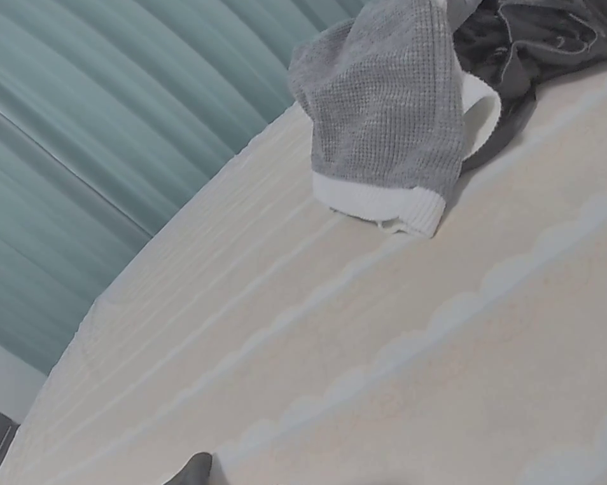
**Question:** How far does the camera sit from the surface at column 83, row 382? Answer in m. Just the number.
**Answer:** 0.498

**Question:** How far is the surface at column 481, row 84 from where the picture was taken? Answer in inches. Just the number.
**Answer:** 7.2

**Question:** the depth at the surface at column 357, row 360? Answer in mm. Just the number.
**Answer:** 156

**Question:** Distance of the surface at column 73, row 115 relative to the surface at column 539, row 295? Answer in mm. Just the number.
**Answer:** 1725

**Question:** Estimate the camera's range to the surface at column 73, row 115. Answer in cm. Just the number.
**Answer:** 128.6

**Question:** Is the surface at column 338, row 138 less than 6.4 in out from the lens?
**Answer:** No.

